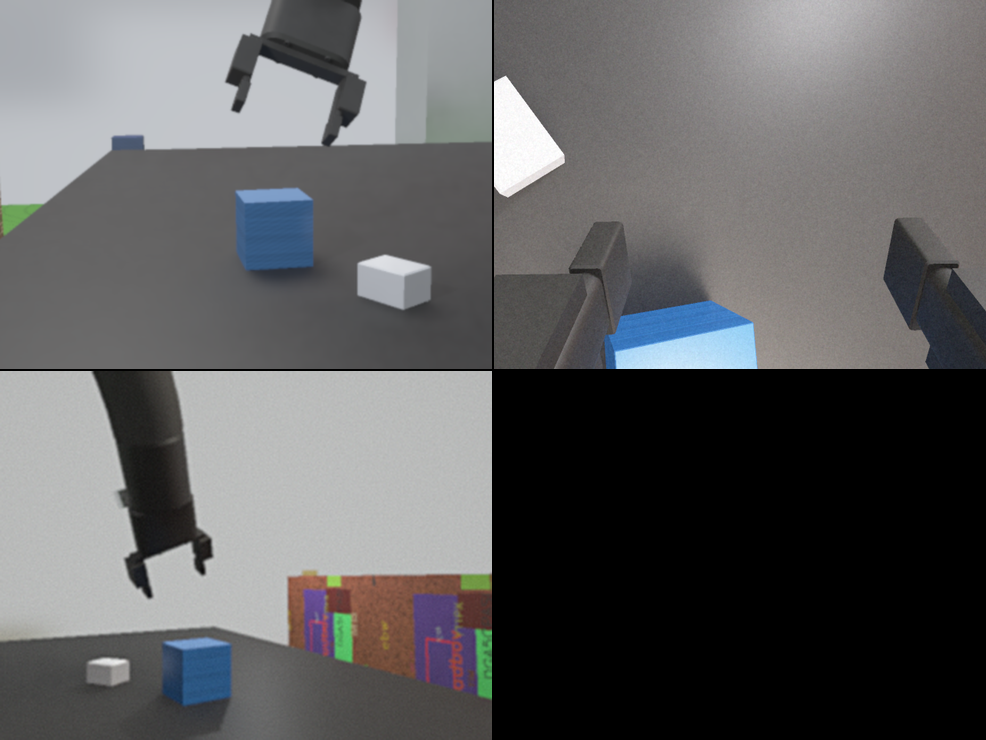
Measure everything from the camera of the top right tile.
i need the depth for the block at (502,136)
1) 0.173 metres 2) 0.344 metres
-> 1
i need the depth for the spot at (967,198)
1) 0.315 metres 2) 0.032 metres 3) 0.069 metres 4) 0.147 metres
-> 1
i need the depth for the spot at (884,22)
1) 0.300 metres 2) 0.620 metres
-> 1
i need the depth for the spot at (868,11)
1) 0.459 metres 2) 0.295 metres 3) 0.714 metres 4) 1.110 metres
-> 2
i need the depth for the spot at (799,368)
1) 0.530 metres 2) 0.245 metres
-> 2
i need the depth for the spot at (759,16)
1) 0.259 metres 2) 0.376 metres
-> 1
